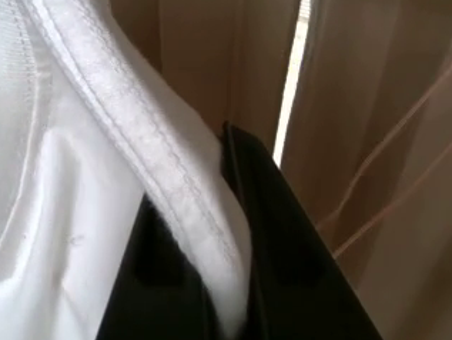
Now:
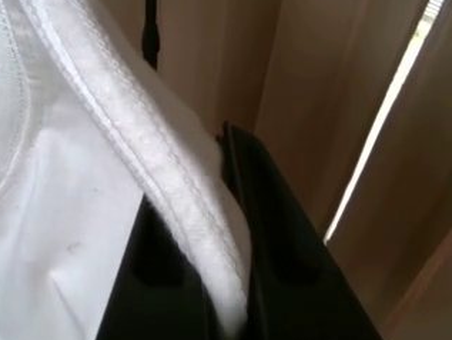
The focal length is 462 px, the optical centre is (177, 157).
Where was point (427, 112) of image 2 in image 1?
[318, 130]
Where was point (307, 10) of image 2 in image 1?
[186, 54]
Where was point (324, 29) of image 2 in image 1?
[206, 68]
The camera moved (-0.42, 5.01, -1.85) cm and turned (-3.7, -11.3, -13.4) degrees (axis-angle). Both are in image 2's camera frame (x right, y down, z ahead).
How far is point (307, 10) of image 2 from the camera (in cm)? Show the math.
Same point in image 1: (186, 54)
Lens distortion: small
With the camera's turn undone = (186, 54) rotated by (3.7, 11.3, 13.4) degrees = (308, 35)
Disparity in y = 35 - 10 = 25 px
Pixels from centre = 35 - 157 = -122 px
Depth = (focal length × move down - pixels from centre × move ahead) / disparity = (462 × 5.01 - (-122) × (-1.85)) / 25 = (2314.62 - 225.7) / 25 = 2088.92 / 25 = 83.6 cm
